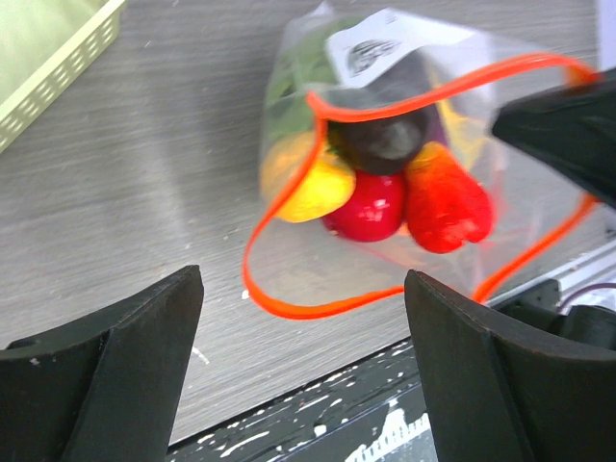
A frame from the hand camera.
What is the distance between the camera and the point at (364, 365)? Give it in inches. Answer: In camera coordinates, the point at (364, 365) has a depth of 17 in.
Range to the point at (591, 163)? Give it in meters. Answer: The distance between the lens and the point at (591, 163) is 0.16 m.
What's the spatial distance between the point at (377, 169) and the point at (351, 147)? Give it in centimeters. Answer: Measured in 3D, the distance from the point at (377, 169) to the point at (351, 147) is 2 cm.
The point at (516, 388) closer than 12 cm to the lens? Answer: yes
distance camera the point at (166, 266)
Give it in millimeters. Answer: The depth of the point at (166, 266) is 326 mm.
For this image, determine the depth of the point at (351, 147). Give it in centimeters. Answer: The depth of the point at (351, 147) is 23 cm.
